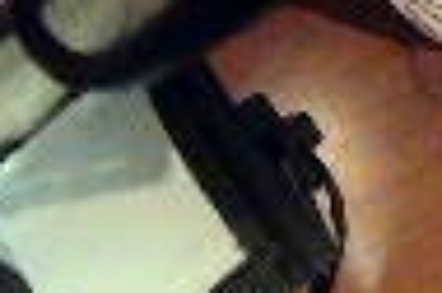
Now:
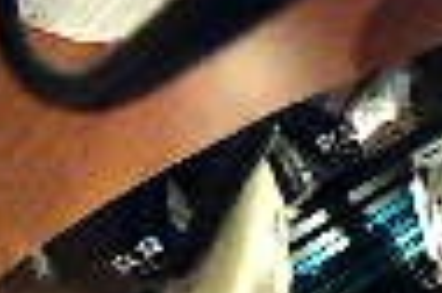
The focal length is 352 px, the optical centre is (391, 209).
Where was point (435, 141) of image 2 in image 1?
out of view
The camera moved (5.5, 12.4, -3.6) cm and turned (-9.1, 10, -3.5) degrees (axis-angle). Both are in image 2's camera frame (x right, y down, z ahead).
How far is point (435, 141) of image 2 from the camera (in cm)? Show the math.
Same point in image 1: out of view, so can't triangulate
Estimated depth ≈ 38.9 cm
